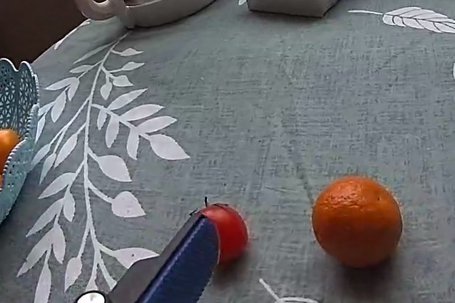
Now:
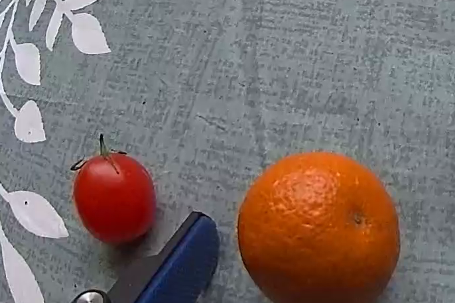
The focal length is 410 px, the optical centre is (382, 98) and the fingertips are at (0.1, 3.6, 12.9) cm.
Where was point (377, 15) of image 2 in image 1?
[369, 120]
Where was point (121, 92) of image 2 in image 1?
[206, 180]
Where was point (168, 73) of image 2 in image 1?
[240, 166]
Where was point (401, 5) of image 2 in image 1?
[383, 113]
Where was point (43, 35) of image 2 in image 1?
[124, 149]
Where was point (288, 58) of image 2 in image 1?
[319, 150]
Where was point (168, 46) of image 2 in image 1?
[235, 151]
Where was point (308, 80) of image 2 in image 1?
[333, 161]
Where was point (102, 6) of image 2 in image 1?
[174, 129]
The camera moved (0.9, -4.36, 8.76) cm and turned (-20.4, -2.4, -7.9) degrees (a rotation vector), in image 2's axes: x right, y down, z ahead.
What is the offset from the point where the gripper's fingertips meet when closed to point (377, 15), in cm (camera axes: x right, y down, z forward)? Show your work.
Match in image 1: (369, 120)
Lens distortion: small
Without the rotation = (369, 120) rotated by (20.4, 2.4, 7.9) degrees = (394, -30)
Parallax in y = -30 - 15 = -45 px
Pixels from centre = -30 - 98 = -128 px
Depth = (focal length * move down - pixels from centre * move ahead) / parallax = (410 * (-4.36) - (-128) * 8.76) / (-45) = (-1787.6 - (-1121.28)) / (-45) = -666.32 / (-45) = 14.8 cm
Right of the camera = (x - centre x) * depth / focal length = (377 - 382) * 14.8 / 410 = -0.2 cm
Down from the camera = (y - centre y) * depth / focal length = (15 - 98) * 14.8 / 410 = -3.0 cm
Offset = (right, down, depth) - fingertips = (-0.2, -3.0, 14.8) - (0.1, 3.6, 12.9) = (-0.3, -6.6, 1.9) cm
If I closed now, would that point be between the fingertips? no
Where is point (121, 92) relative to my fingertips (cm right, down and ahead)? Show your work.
Match in image 1: (206, 180)
Lens distortion: too large to triangulate
Depth ~ 13.8 cm
Right of the camera ~ -10.3 cm
Down from the camera ~ -0.3 cm
Offset = (right, down, depth) - fingertips = (-10.3, -0.3, 13.8) - (0.1, 3.6, 12.9) = (-10.4, -3.9, 0.9) cm
If I closed now, would that point be between the fingertips? no
